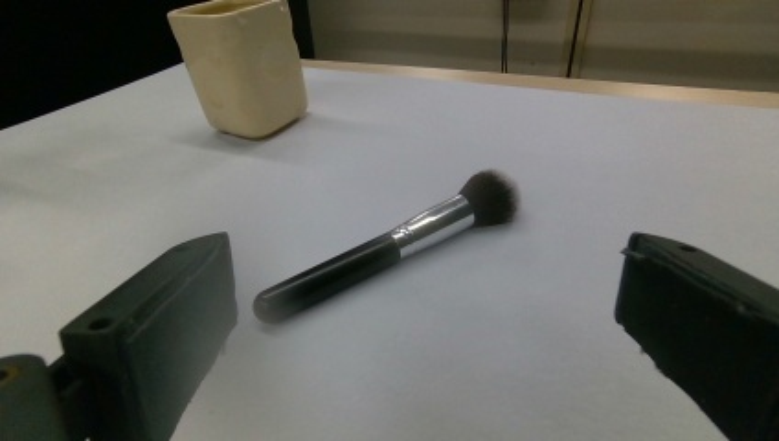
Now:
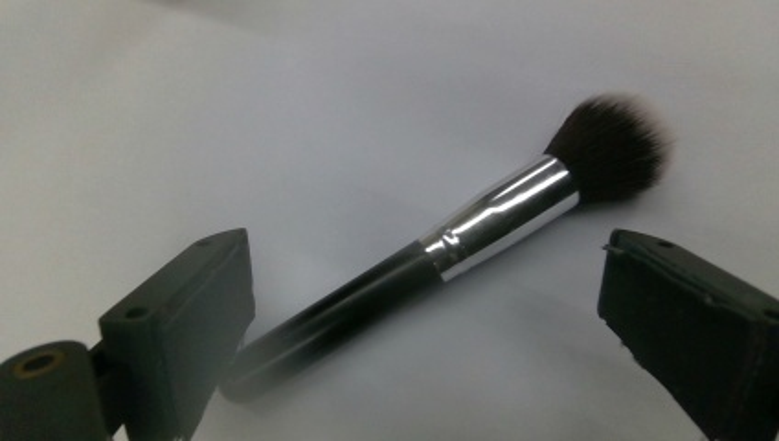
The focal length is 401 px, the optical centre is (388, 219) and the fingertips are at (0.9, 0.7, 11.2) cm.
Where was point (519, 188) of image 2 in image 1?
[443, 207]
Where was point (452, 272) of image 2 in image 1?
[405, 252]
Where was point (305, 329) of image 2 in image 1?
[310, 279]
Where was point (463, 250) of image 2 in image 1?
[414, 238]
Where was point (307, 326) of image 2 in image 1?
[311, 277]
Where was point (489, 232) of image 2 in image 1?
[427, 230]
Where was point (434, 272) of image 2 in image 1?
[397, 250]
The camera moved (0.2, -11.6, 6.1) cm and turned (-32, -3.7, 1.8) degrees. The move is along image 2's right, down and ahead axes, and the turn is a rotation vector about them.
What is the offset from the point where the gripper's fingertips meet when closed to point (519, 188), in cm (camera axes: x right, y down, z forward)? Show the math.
Match in image 1: (443, 207)
Lens distortion: small
Without the rotation = (443, 207) rotated by (32, 3.7, -1.8) degrees = (480, -53)
Disparity in y = -53 - 188 = -241 px
Pixels from centre = -53 - 219 = -272 px
Depth = (focal length × move down - pixels from centre × move ahead) / disparity = (401 × (-11.6) - (-272) × 6.1) / (-241) = (-4651.6 - (-1659.2)) / (-241) = -2992.4 / (-241) = 12.4 cm
Right of the camera = (x - centre x) × depth / focal length = (519 - 388) × 12.4 / 401 = 4.1 cm
Down from the camera = (y - centre y) × depth / focal length = (188 - 219) × 12.4 / 401 = -1.0 cm
From the fingertips = (right, down, depth) - fingertips = (4.1, -1.0, 12.4) - (0.9, 0.7, 11.2) = (3.2, -1.7, 1.2) cm
Would the fingertips close on that exact spot? no
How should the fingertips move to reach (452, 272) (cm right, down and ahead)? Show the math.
Match in image 1: (405, 252)
Lens distortion: small
Without the rotation = (405, 252) rotated by (32, 3.7, -1.8) degrees = (433, 10)
Disparity in y = 10 - 272 = -262 px
Pixels from centre = 10 - 219 = -209 px
Depth = (focal length × move down - pixels from centre × move ahead) / disparity = (401 × (-11.6) - (-209) × 6.1) / (-262) = (-4651.6 - (-1274.9)) / (-262) = -3376.7 / (-262) = 12.9 cm
Right of the camera = (x - centre x) × depth / focal length = (452 - 388) × 12.9 / 401 = 2.1 cm
Down from the camera = (y - centre y) × depth / focal length = (272 - 219) × 12.9 / 401 = 1.7 cm
From the fingertips = (right, down, depth) - fingertips = (2.1, 1.7, 12.9) - (0.9, 0.7, 11.2) = (1.2, 1.0, 1.7) cm
Would the fingertips close on that exact spot? maybe
